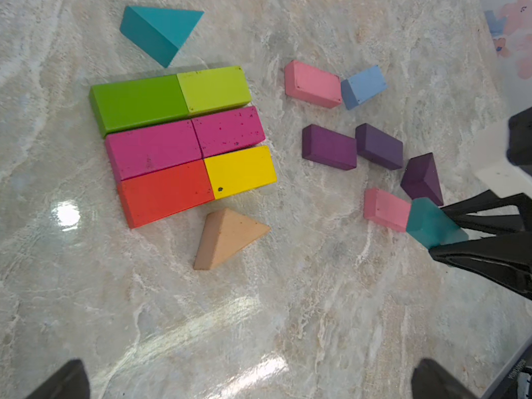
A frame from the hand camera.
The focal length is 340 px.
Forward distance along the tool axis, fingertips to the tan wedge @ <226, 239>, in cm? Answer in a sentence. Along the tool axis, the tan wedge @ <226, 239> sits beyond the tool tip by 12.6 cm.
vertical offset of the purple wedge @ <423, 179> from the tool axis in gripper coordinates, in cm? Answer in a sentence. The TCP, moving up or down in the gripper frame to center on the purple wedge @ <423, 179>, needs to go 7.9 cm down.
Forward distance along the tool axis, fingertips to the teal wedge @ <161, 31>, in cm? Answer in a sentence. Along the tool axis, the teal wedge @ <161, 31> sits beyond the tool tip by 19.0 cm.
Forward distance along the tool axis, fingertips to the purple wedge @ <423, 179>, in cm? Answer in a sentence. Along the tool axis, the purple wedge @ <423, 179> sits beyond the tool tip by 26.7 cm.
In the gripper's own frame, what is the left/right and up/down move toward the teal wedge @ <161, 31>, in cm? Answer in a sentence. To center the teal wedge @ <161, 31> on the tool axis, the gripper moves 6.3 cm left and 6.7 cm up.
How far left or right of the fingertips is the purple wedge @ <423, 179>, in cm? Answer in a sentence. Seen from the wrist camera, the purple wedge @ <423, 179> is offset from the fingertips by 18.5 cm right.
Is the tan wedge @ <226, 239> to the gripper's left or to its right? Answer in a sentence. To reach the tan wedge @ <226, 239>, the hand has to go left.
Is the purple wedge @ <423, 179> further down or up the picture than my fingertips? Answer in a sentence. The purple wedge @ <423, 179> is further up in the picture.
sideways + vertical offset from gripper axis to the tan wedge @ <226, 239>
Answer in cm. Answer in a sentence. To center the tan wedge @ <226, 239> on the tool axis, the gripper moves 1.8 cm left and 5.0 cm down.
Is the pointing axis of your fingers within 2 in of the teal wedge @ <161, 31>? no
